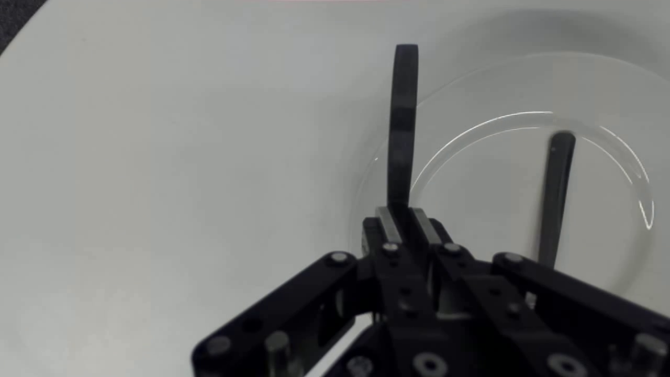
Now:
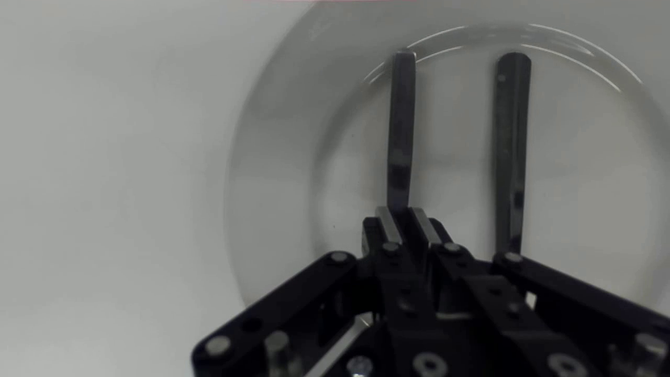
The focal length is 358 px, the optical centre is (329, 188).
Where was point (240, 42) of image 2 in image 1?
[351, 134]
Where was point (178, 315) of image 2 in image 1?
hidden
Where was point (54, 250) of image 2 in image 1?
[219, 277]
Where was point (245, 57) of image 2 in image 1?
[354, 145]
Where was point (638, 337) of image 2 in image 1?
on the gripper
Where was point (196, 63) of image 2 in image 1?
[318, 149]
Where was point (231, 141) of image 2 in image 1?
[345, 202]
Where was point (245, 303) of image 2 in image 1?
hidden
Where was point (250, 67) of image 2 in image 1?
[358, 152]
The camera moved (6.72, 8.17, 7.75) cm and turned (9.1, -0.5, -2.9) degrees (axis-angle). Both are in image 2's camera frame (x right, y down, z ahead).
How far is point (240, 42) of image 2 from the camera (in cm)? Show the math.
Same point in image 1: (351, 134)
Lens distortion: small
Corrected for the turn = (351, 134) rotated by (-9.1, 0.5, 2.9) degrees = (355, 192)
Disparity in y = 192 - 42 = 150 px
Pixels from centre = 192 - 188 = 4 px
Depth = (focal length * move down - pixels from centre * move ahead) / disparity = (358 * 8.17 - 4 * 7.75) / 150 = (2924.86 - 31) / 150 = 2893.86 / 150 = 19.3 cm
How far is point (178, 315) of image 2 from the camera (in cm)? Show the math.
Same point in image 1: hidden, so can't triangulate
Depth: about 20.9 cm
